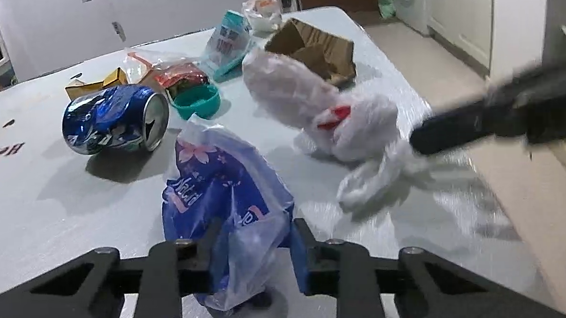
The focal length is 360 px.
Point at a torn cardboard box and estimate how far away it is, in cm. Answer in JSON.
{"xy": [318, 47], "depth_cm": 35.9}
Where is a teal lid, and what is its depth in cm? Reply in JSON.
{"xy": [195, 100], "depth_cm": 38.9}
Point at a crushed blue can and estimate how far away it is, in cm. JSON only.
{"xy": [116, 119], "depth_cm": 29.4}
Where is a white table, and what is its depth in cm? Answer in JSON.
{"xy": [20, 201], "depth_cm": 30.8}
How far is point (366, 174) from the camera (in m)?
0.22
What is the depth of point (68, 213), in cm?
27.8
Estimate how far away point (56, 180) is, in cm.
32.9
